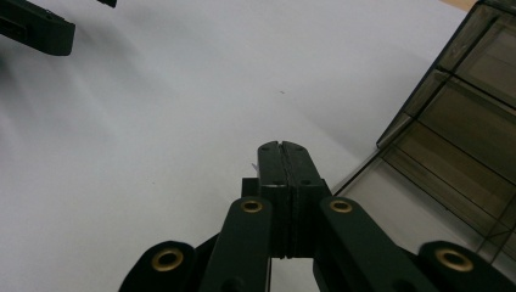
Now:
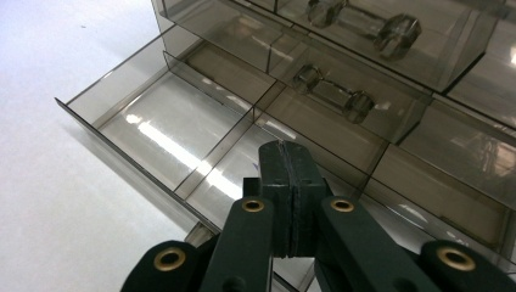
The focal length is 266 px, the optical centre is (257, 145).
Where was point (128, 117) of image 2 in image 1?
hidden
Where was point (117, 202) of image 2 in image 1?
out of view
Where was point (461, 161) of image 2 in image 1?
out of view
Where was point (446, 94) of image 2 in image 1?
out of view
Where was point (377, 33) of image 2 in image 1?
out of view
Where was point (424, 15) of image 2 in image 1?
out of view
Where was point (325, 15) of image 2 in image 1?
out of view
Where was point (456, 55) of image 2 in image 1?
out of view
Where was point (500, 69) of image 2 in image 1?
out of view
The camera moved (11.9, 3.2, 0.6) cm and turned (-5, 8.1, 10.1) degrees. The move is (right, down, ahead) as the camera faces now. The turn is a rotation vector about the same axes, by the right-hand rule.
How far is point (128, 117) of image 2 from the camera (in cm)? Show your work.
Same point in image 1: hidden, so can't triangulate
Depth ≈ 16.7 cm
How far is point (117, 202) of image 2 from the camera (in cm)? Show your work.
Same point in image 1: out of view, so can't triangulate
Depth ≈ 13.9 cm
